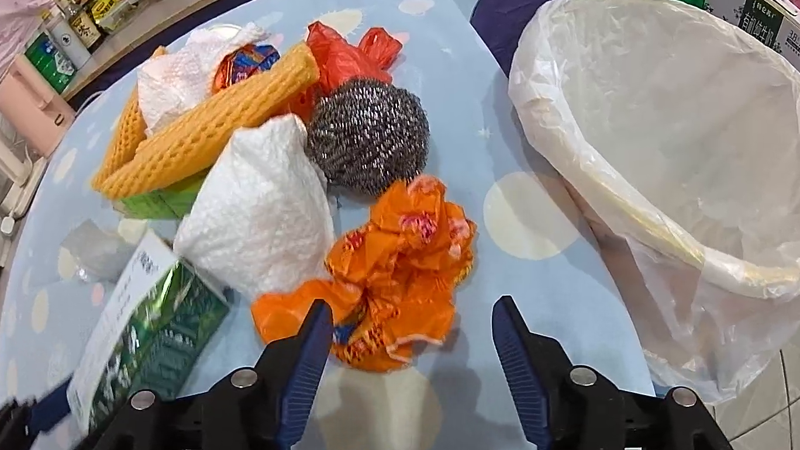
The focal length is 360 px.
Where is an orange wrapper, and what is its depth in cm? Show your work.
Pixel: (399, 270)
Edges: (336, 241), (424, 342)
Span in the image = sqrt((424 - 336)^2 + (342 - 241)^2) = 134 px
True span ≈ 5.2 cm
Distance = focal length * true span / span in the image = 360 * 5.2 / 134 = 14.0 cm
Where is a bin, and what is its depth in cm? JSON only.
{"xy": [702, 152], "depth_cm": 27.6}
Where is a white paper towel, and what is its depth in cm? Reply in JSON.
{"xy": [260, 211], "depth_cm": 14.9}
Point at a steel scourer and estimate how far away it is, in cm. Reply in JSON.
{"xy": [369, 138], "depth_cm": 16.0}
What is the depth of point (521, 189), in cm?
18.3
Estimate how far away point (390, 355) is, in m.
0.136
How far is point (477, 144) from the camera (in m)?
0.203
